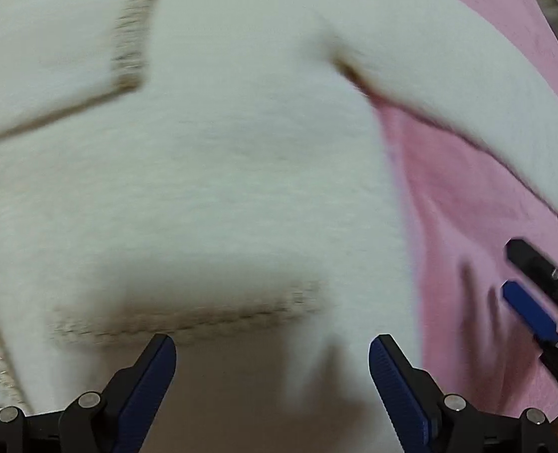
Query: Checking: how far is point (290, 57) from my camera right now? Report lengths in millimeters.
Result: It's 192 millimeters away.
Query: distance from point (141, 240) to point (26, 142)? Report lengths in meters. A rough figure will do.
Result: Somewhere around 0.11 meters.
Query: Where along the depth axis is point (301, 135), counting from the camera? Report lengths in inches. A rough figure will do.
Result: Depth: 7 inches.
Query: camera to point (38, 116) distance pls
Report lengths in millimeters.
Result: It's about 151 millimeters away.
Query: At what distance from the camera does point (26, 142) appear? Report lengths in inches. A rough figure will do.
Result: About 6 inches from the camera.
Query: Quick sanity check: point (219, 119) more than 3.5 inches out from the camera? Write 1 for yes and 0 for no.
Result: 1
